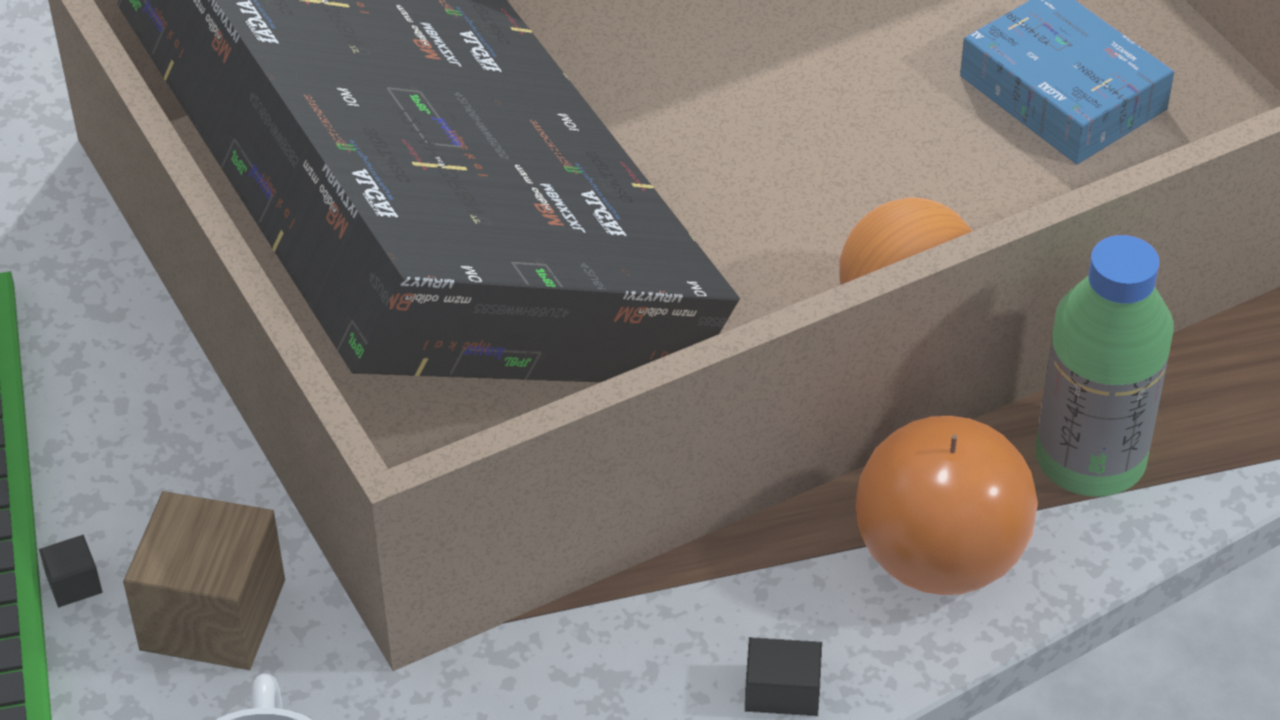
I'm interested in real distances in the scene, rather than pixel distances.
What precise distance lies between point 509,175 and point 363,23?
12.4 centimetres

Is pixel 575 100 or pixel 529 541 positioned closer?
pixel 529 541

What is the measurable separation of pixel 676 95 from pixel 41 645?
0.474m

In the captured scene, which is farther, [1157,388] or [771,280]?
[771,280]

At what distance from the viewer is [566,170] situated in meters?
1.366

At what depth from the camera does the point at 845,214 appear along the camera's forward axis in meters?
1.449

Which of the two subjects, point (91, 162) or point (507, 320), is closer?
point (507, 320)

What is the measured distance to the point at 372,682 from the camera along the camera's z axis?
49.39 inches

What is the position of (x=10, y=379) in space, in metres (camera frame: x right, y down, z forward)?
(-0.308, 0.010, 1.361)

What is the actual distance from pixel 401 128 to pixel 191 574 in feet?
0.788

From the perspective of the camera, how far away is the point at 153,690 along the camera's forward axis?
1.252 m

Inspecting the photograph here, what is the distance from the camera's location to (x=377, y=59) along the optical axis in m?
1.367

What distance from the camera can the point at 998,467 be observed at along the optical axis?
1243 millimetres

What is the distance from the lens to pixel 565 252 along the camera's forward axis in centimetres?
129.9

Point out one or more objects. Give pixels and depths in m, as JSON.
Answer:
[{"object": "bottle", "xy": [1105, 372], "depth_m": 1.259}, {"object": "cube", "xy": [70, 571], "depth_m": 1.271}]

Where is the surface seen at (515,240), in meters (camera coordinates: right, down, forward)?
(-0.058, -0.055, 1.286)

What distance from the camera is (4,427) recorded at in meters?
1.340

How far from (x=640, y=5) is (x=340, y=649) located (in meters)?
0.464
